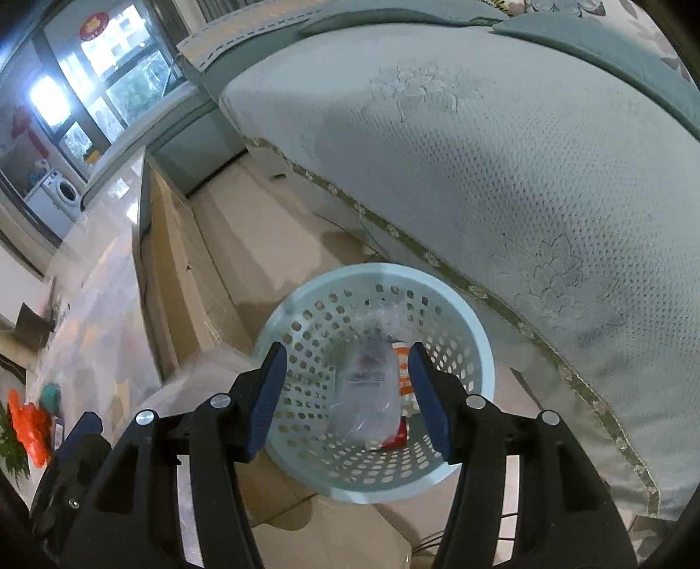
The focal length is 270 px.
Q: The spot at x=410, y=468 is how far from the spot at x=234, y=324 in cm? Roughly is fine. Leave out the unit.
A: 41
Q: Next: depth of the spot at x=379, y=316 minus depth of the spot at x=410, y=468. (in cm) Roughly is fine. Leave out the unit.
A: 15
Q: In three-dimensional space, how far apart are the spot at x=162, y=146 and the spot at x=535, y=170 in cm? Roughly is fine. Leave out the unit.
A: 115
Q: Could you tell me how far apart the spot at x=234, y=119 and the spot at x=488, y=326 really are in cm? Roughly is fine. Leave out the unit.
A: 88
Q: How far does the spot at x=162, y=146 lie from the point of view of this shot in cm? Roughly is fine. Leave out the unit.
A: 76
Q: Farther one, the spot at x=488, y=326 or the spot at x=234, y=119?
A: spot at x=234, y=119
